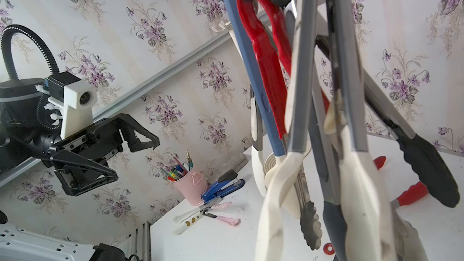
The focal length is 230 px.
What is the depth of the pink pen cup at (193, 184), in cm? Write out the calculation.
Physical size: about 9.4 cm
Endpoints: (183, 195), (204, 175)
Size in pixels = sqrt((204 - 183)^2 + (195 - 175)^2) = 29 px
Distance from the camera = focal length * physical size / size in pixels = 230 * 9.4 / 29 = 74.6 cm
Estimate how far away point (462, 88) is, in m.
0.445
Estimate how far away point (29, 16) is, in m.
0.613
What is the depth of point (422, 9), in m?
0.432
